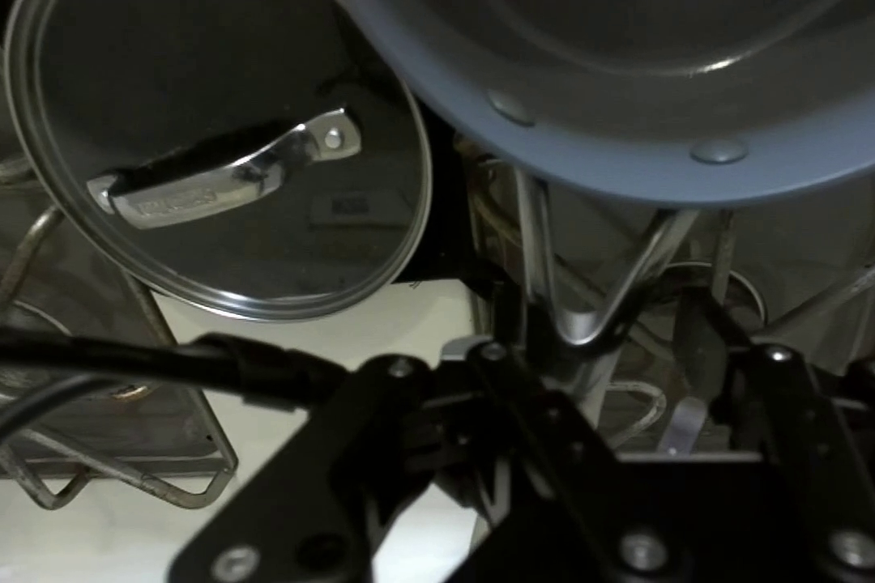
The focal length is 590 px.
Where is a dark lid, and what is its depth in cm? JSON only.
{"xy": [229, 259], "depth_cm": 28.7}
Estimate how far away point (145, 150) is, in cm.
25.0
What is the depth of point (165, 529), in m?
0.441
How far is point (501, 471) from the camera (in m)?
0.093
